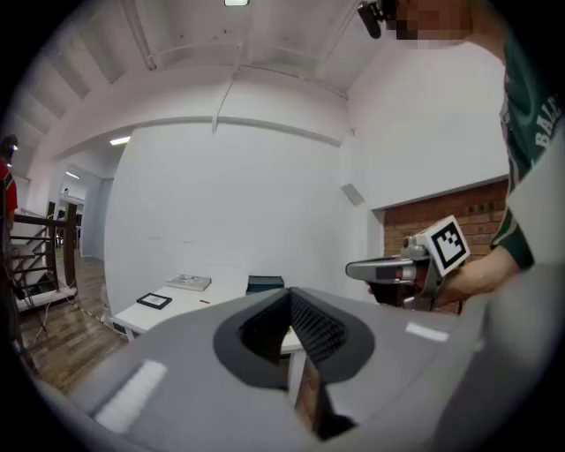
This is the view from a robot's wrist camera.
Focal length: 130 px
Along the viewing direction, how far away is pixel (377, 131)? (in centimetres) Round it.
95 cm
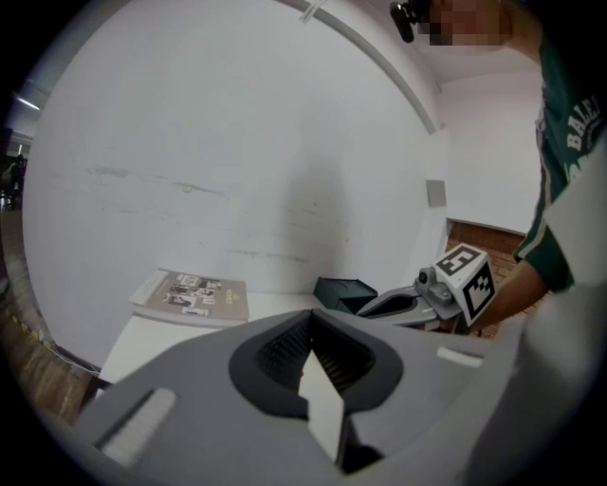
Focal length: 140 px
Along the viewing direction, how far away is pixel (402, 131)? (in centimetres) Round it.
65 cm
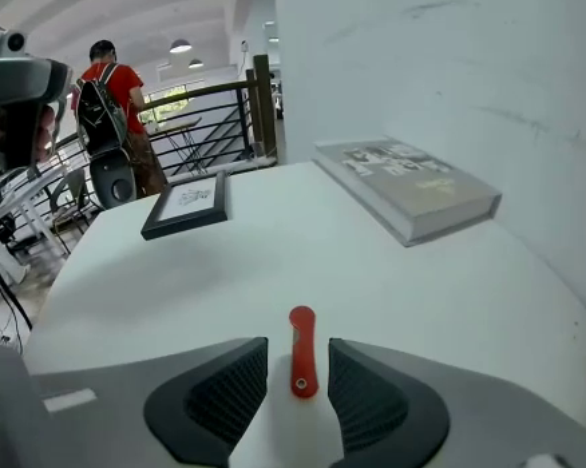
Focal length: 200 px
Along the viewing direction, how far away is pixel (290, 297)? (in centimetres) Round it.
16 cm
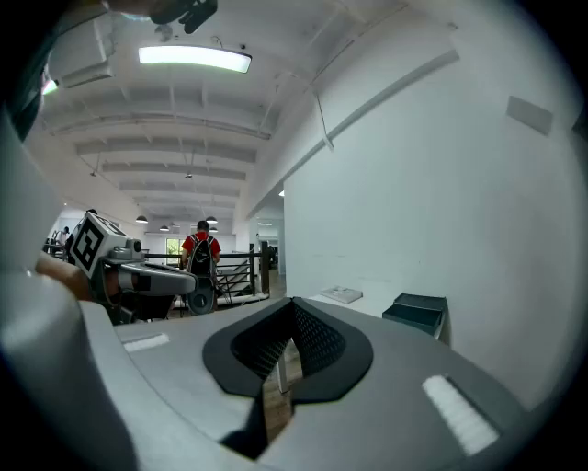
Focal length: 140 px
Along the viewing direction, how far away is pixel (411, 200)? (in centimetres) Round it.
63 cm
